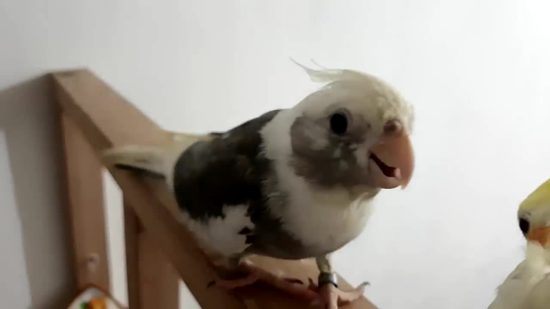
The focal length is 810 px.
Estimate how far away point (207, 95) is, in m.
0.517
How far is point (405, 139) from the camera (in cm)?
27.6
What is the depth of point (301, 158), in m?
0.294
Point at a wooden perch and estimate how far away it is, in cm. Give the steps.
Pixel: (155, 199)
Edges: (54, 74), (261, 307)
Apparent size = sqrt((261 - 54)^2 + (307 - 74)^2) = 312 px
Real size ≈ 15.3 cm
Distance = focal length * real size / apparent size = 810 * 15.3 / 312 = 39.7 cm
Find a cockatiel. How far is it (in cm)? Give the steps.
Pixel: (288, 179)
Edges: (181, 216), (410, 132)
Apparent size = sqrt((410 - 181)^2 + (216 - 132)^2) = 244 px
Real size ≈ 9.1 cm
Distance = focal length * real size / apparent size = 810 * 9.1 / 244 = 30.2 cm
